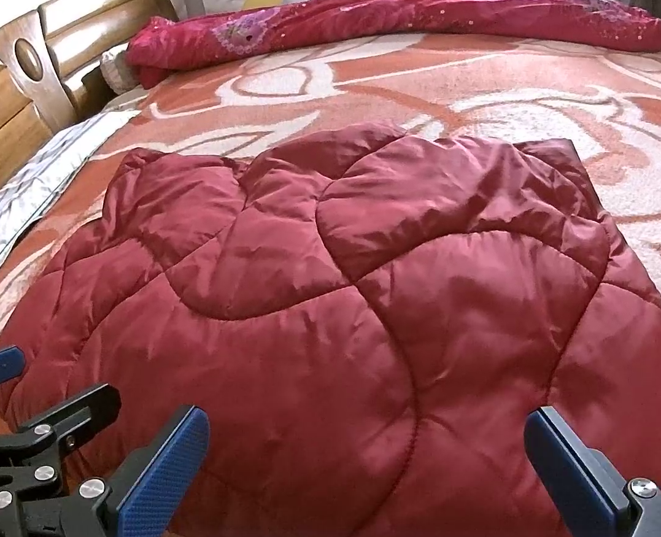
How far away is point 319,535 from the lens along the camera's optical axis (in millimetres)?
127

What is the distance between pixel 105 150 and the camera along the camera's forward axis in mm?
767

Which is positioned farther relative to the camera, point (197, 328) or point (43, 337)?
point (43, 337)

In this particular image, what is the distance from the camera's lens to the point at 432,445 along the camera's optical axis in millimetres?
134

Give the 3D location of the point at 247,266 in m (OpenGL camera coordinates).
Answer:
(-0.045, 0.002, -0.202)

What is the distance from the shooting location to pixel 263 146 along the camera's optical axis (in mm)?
552

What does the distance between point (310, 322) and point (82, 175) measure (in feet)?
2.680

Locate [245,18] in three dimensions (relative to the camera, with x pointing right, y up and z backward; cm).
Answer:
(-29.4, 81.8, -101.8)

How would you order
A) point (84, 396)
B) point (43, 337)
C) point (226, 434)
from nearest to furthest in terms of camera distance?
point (84, 396), point (226, 434), point (43, 337)

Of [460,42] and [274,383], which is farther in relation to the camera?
[460,42]

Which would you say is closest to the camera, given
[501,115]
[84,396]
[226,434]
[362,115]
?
[84,396]

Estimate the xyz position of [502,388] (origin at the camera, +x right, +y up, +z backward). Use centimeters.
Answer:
(7.2, -5.0, -14.1)

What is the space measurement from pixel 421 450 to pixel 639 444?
100mm

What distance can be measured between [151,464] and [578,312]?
195 millimetres

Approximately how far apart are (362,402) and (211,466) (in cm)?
7.4

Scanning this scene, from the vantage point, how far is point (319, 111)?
0.598m

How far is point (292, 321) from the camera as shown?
0.173m

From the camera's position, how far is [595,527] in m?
0.053

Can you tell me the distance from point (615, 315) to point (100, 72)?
164.9cm

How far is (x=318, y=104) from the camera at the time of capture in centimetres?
62.3

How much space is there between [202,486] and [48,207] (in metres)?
0.803

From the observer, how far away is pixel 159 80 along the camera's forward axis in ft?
3.685

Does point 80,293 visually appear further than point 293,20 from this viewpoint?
No
